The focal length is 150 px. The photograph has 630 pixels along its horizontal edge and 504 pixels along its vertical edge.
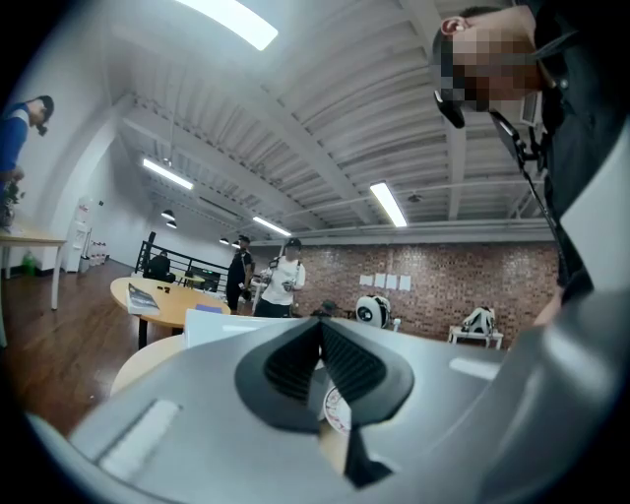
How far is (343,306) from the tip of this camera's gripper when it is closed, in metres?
3.601

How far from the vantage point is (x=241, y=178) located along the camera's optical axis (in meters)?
2.511

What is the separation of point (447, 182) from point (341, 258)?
2.863 meters

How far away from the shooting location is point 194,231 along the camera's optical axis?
4.125 meters

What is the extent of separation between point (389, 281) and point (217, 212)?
16.700ft

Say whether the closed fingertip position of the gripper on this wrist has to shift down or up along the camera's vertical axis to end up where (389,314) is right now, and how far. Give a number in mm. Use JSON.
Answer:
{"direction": "down", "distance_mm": 763}

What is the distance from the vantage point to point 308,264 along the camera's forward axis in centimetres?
452.5

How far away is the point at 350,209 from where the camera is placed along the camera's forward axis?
3.331 metres

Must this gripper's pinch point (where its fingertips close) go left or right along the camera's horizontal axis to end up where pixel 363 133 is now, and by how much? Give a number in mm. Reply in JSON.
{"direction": "right", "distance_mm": 578}

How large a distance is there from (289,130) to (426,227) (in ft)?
9.084

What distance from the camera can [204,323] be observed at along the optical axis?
27.1 centimetres

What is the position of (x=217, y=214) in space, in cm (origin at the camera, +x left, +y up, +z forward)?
(333.2, 107.9, 440.5)

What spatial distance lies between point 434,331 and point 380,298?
1.662m

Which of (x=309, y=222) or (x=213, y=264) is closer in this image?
(x=309, y=222)

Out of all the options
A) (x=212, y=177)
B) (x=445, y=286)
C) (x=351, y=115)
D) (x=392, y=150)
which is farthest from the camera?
(x=212, y=177)

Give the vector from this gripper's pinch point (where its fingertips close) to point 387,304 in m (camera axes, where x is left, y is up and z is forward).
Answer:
(-0.847, -0.652, 1.506)

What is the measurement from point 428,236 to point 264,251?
16.155 feet

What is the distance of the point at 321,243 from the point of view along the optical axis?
4475mm

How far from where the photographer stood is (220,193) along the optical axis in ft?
12.209

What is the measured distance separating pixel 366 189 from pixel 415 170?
91.9 cm

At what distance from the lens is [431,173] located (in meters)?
1.760

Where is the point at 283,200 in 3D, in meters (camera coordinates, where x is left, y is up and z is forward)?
(0.748, 1.039, 3.234)

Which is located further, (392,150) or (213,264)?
(213,264)

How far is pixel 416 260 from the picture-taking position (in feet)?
8.866

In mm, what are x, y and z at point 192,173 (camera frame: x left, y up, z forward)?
(3087, 1811, 2853)

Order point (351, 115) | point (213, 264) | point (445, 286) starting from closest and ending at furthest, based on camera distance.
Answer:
point (351, 115), point (445, 286), point (213, 264)
